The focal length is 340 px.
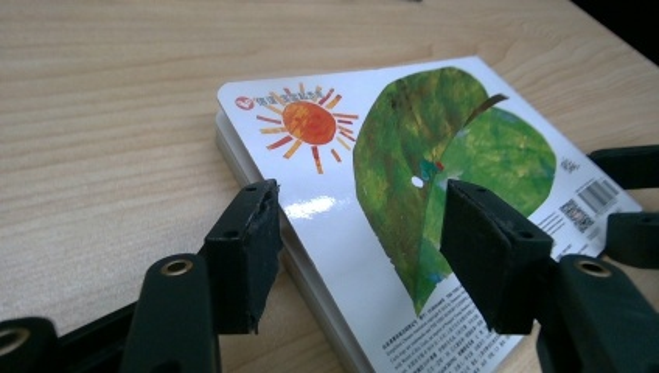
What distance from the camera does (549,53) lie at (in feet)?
1.013

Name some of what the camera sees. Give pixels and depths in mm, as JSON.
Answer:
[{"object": "pale wooden table", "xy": [109, 117], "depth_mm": 131}, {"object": "glossy white board book", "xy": [404, 179], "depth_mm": 124}]

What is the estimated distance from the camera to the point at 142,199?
0.380 feet

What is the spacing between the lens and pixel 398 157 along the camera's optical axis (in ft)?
0.433

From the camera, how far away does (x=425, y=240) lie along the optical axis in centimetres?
10.4

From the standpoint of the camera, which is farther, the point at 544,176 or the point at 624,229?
the point at 544,176

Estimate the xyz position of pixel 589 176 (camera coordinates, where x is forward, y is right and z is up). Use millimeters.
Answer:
(177, 138, 6)

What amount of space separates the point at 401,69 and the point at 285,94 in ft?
0.254

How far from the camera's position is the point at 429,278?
3.80 inches

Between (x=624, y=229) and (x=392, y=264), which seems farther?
(x=624, y=229)

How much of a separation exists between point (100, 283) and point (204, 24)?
5.63 inches

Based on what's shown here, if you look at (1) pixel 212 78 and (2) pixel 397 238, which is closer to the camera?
(2) pixel 397 238

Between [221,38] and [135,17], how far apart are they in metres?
0.041

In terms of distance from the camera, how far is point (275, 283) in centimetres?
10.9

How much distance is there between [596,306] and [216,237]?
67mm

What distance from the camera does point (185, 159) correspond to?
13.0 cm

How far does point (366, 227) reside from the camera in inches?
3.95

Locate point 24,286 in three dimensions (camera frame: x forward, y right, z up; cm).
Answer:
(9.2, -8.4, -2.7)
